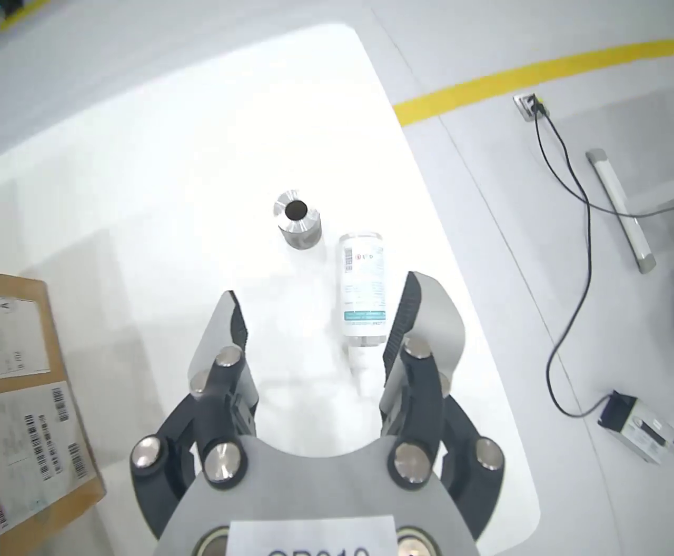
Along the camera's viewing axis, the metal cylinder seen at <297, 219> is 21 centimeters out.
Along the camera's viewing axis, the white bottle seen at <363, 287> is 21 centimeters out.
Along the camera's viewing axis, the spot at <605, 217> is 85 centimeters out.
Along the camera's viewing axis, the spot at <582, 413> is 75 centimeters out.
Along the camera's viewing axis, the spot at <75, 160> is 27 centimeters out.
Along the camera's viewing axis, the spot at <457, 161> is 90 centimeters out.
